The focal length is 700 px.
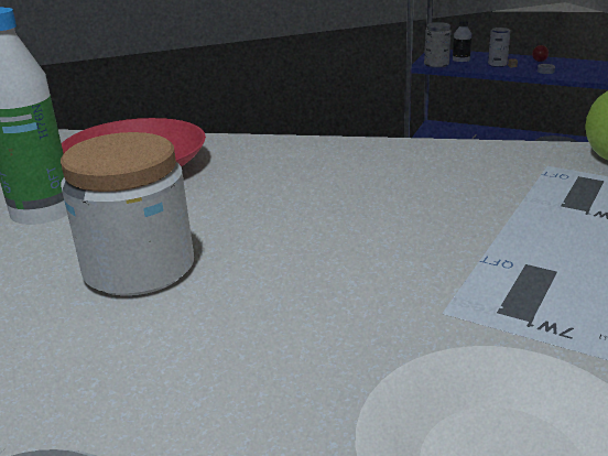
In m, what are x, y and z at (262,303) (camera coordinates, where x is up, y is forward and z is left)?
(-0.055, 0.519, 0.030)

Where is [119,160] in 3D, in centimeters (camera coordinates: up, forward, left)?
(4.7, 50.5, 12.9)

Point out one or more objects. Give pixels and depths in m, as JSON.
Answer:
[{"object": "jar", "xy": [127, 213], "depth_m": 0.499}, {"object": "bottle", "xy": [18, 120], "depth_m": 0.603}]

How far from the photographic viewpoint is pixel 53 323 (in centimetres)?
51.0

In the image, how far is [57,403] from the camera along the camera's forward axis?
1.425ft

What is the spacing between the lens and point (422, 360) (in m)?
0.417

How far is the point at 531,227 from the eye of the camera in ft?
1.975

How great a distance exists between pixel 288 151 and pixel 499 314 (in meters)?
0.358

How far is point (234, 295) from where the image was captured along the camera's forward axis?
20.85 inches

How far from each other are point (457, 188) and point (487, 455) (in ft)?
1.143

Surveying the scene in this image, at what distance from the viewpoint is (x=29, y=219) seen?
0.645 meters

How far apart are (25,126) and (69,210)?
0.136m

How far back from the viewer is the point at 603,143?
69.1cm

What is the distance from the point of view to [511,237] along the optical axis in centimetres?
58.8
